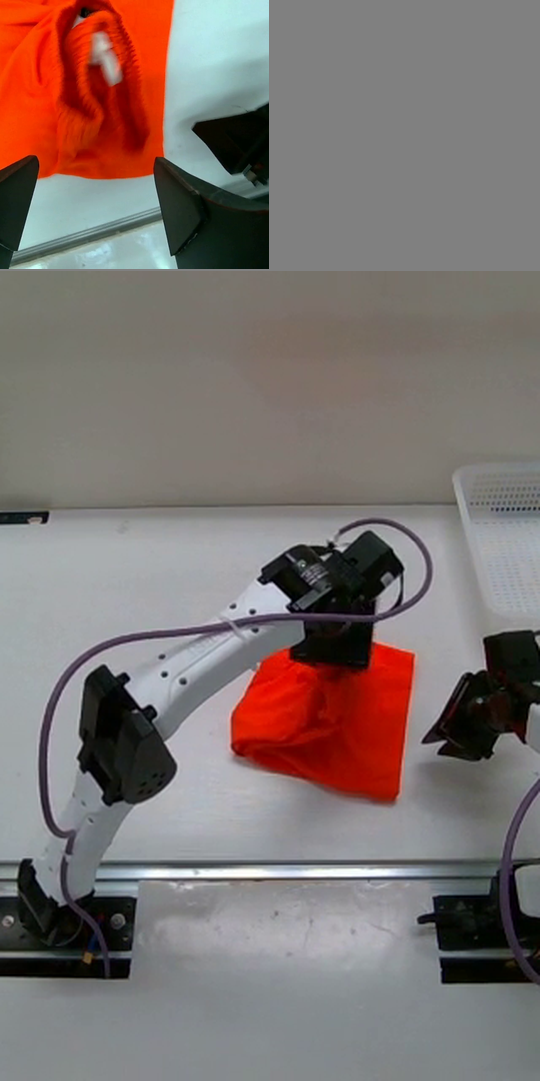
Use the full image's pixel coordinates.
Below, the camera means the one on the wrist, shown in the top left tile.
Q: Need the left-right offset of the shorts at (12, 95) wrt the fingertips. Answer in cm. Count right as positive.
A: -9.7
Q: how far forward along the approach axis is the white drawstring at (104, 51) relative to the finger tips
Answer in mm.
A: 141
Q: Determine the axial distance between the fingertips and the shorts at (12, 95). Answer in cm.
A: 10.9
